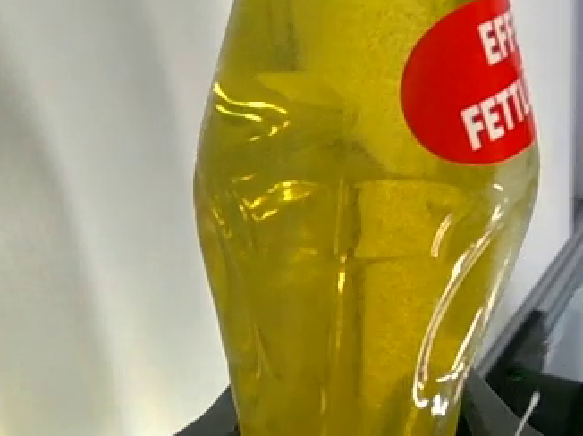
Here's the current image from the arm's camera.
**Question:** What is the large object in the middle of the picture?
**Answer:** It is a clear plastic bottle filled with yellow liquid.

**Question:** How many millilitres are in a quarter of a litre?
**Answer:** 250 millilitres

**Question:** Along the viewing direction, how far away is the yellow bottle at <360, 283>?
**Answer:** Approx. 8.6 cm.

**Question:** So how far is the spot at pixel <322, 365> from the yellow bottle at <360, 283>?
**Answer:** Approx. 1.1 cm.

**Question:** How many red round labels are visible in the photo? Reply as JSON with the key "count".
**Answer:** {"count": 1}

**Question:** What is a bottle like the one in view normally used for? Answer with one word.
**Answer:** Storage

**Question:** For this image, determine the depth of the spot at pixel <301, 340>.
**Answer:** Approx. 8.7 cm.

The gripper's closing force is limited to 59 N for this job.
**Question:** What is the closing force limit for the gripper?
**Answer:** The closing force limit is 59 N.

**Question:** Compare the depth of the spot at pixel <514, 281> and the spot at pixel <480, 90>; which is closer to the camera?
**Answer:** The spot at pixel <480, 90>.

